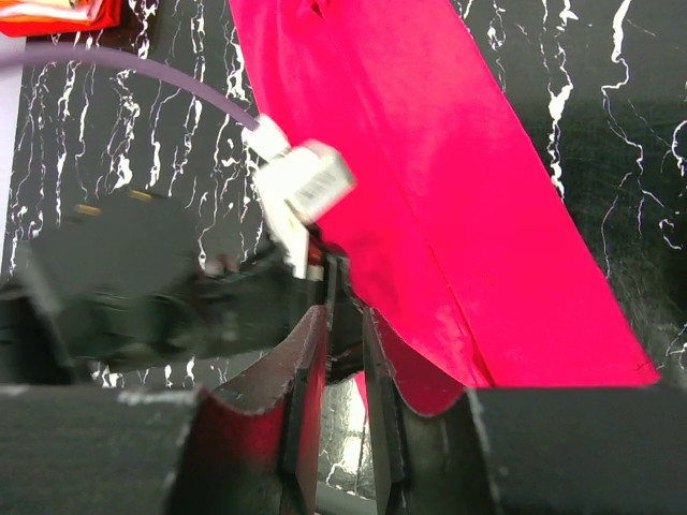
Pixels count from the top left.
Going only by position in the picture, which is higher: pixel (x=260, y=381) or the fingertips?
In the picture, the fingertips appear higher than pixel (x=260, y=381).
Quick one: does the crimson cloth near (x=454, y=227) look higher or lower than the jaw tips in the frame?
In the frame, the crimson cloth near (x=454, y=227) appears higher than the jaw tips.
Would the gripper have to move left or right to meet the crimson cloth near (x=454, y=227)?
For the crimson cloth near (x=454, y=227), it's right.
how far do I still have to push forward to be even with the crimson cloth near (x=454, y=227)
16.8 centimetres along the approach axis.
